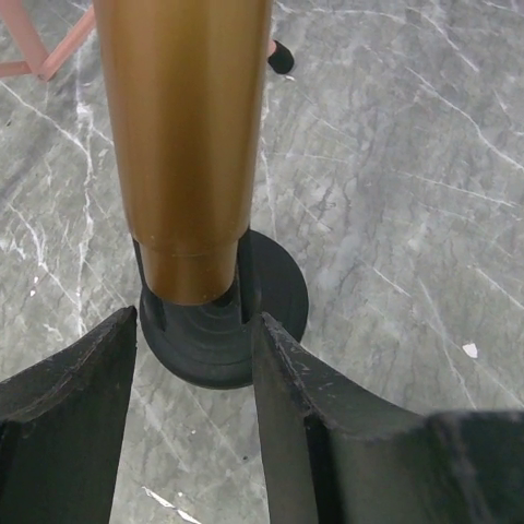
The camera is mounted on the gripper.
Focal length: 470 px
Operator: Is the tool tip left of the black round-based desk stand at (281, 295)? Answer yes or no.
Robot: yes
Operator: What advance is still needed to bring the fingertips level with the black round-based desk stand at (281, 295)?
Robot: About 104 millimeters.
